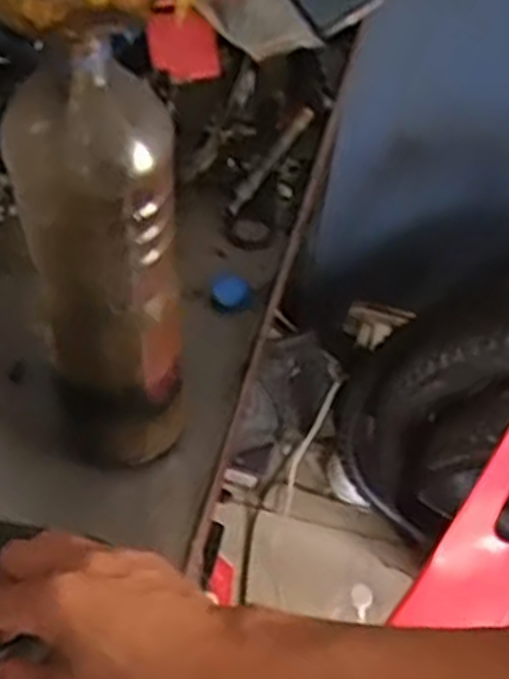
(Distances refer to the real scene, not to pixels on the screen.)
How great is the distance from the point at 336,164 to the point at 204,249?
0.56 meters

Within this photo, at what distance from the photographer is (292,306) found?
57.48 inches

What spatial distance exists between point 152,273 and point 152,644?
21.0 cm

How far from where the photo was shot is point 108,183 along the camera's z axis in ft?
1.58

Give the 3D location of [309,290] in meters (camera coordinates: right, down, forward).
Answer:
(0.082, -0.070, 1.444)

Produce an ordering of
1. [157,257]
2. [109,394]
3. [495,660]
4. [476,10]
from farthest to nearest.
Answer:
1. [476,10]
2. [109,394]
3. [157,257]
4. [495,660]

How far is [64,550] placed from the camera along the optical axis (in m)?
0.48

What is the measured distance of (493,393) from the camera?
1.19m

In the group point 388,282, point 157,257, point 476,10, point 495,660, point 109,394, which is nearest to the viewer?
point 495,660

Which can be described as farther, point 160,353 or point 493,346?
point 493,346

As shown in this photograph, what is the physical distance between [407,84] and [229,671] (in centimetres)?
88.6

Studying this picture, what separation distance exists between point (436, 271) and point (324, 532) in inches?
18.34

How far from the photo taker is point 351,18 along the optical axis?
971 millimetres

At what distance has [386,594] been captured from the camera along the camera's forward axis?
1.49 meters

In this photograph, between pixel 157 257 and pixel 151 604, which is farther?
pixel 157 257

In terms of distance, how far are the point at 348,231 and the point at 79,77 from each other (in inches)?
36.80

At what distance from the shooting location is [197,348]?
696 mm

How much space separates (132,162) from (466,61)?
73.8 cm

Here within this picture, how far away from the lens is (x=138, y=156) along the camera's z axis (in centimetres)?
48.6

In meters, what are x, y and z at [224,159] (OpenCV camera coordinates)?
(-0.026, -0.153, 0.850)

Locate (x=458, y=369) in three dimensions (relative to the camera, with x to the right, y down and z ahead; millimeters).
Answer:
(252, 39, 1190)

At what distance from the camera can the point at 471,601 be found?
3.369ft
